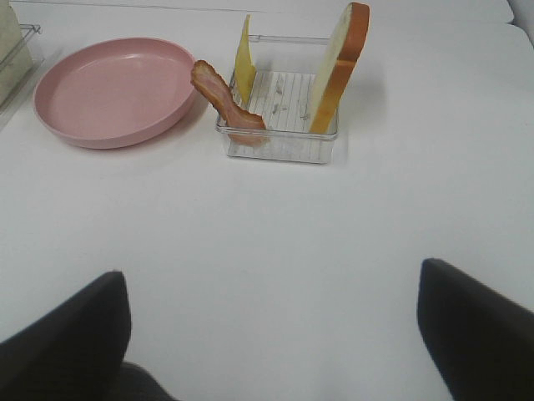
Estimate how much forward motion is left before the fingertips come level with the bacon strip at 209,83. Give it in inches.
13.7

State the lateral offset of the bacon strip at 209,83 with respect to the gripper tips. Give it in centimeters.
5.4 left

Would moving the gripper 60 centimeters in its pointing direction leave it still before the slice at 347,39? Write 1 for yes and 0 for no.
0

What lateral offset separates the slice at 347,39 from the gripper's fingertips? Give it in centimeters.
8.4 right

